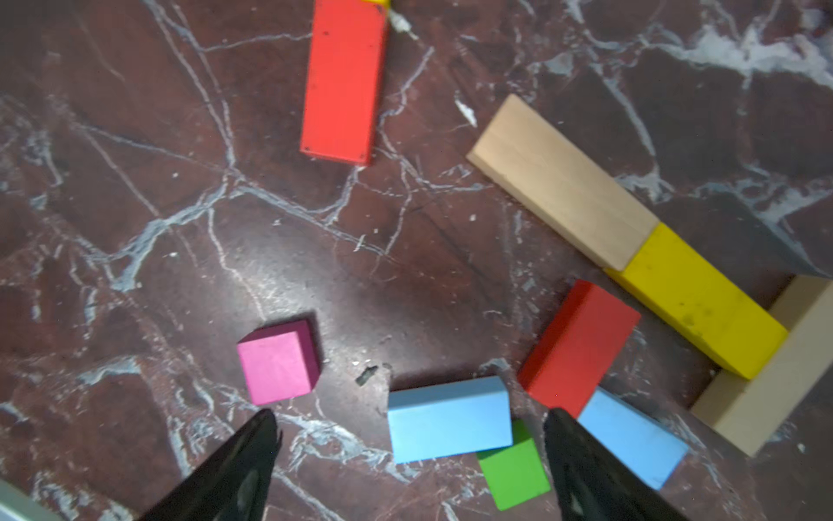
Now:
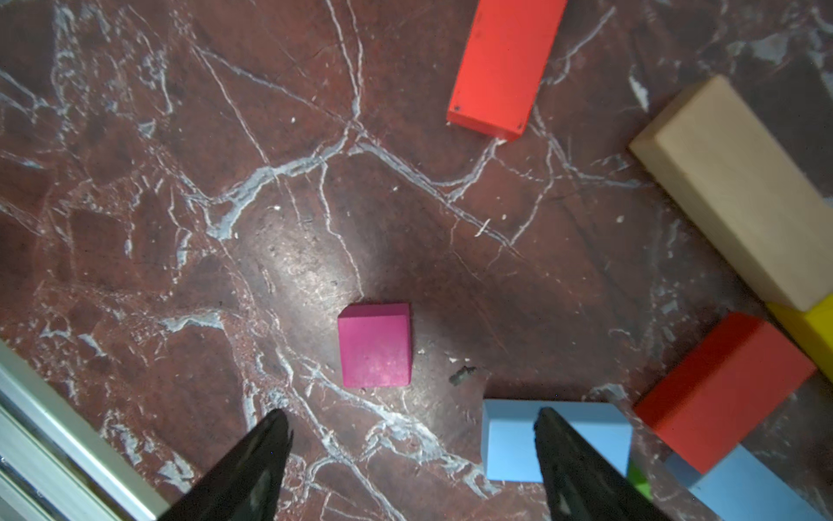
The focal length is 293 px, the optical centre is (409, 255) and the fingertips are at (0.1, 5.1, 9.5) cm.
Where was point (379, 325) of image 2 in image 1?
[278, 345]
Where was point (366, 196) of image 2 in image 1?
[252, 232]
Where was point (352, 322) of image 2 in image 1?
[252, 346]
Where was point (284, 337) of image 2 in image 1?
[199, 370]
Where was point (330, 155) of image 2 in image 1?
[214, 201]
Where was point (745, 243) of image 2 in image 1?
[563, 224]
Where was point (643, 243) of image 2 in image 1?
[495, 235]
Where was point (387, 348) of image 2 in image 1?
[285, 364]
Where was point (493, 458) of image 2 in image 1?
[396, 444]
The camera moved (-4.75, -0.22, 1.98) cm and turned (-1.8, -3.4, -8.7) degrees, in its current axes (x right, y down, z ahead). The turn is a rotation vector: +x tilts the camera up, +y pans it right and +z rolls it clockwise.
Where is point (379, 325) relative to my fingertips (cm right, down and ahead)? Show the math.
Same point in image 1: (278, 345)
Lens distortion: small
Corrected for the turn = (278, 345) rotated by (1.8, 3.4, 8.7) degrees = (288, 314)
Disparity in x = 288 - 379 = -91 px
Pixels from centre = 288 - 409 = -121 px
Depth = (focal length · move right - pixels from centre · move ahead) / disparity = (293 · (-4.75) - (-121) · 1.98) / (-91) = (-1391.75 - (-239.58)) / (-91) = -1152.17 / (-91) = 12.7 cm
Right of the camera ≈ -1.3 cm
Down from the camera ≈ 2.8 cm
Offset = (right, down, depth) - fingertips = (-1.3, 2.8, 12.7) - (0.1, 5.1, 9.5) = (-1.4, -2.3, 3.2) cm
If I closed now, would that point be between the fingertips? no
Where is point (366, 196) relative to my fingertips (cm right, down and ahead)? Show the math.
Same point in image 1: (252, 232)
Lens distortion: small
Corrected for the turn = (252, 232) rotated by (1.8, 3.4, 8.7) degrees = (279, 202)
Disparity in x = 279 - 366 = -87 px
Pixels from centre = 279 - 409 = -130 px
Depth = (focal length · move right - pixels from centre · move ahead) / disparity = (293 · (-4.75) - (-130) · 1.98) / (-87) = (-1391.75 - (-257.4)) / (-87) = -1134.35 / (-87) = 13.0 cm
Right of the camera ≈ -1.9 cm
Down from the camera ≈ -2.4 cm
Offset = (right, down, depth) - fingertips = (-1.9, -2.4, 13.0) - (0.1, 5.1, 9.5) = (-2.0, -7.5, 3.5) cm
If I closed now, would that point be between the fingertips? no
